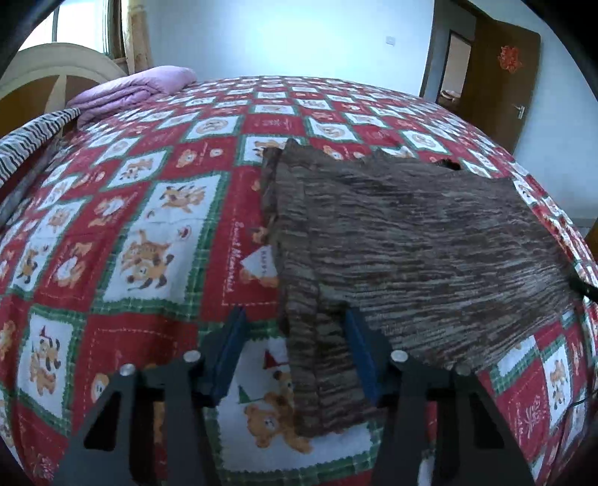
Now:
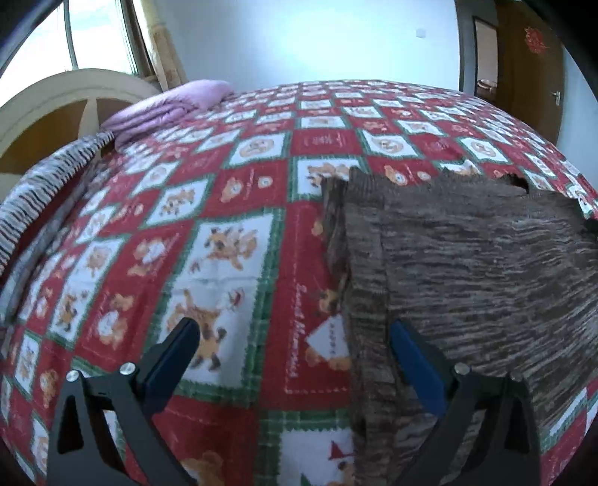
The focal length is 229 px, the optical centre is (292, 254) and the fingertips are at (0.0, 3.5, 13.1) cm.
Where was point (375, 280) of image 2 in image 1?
[297, 212]
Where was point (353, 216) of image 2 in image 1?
[282, 171]
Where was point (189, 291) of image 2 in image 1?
[144, 230]
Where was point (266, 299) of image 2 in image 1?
[209, 234]
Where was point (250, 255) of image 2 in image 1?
[198, 203]
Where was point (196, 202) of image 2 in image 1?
[153, 168]
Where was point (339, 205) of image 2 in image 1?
[275, 167]
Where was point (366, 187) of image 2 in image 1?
[298, 153]
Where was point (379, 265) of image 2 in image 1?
[301, 203]
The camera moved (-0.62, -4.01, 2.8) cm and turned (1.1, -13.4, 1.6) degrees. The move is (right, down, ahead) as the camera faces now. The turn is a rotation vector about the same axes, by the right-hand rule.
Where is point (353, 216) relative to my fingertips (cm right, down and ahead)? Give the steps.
Same point in image 1: (282, 171)
Lens distortion: too large to triangulate
Depth by eye ≈ 17.3 cm
Right of the camera ≈ 4.8 cm
Down from the camera ≈ -3.0 cm
Offset = (right, down, depth) - fingertips = (4.8, -3.0, 17.3) - (0.0, 3.5, 13.1) = (4.8, -6.5, 4.2) cm
Is that point where the fingertips would close? no
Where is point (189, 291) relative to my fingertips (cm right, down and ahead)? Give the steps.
Same point in image 1: (144, 230)
Lens distortion: too large to triangulate
Depth by eye ≈ 15.9 cm
Right of the camera ≈ -7.8 cm
Down from the camera ≈ 2.7 cm
Offset = (right, down, depth) - fingertips = (-7.8, 2.7, 15.9) - (0.0, 3.5, 13.1) = (-7.8, -0.8, 2.8) cm
Is that point where the fingertips would close? no
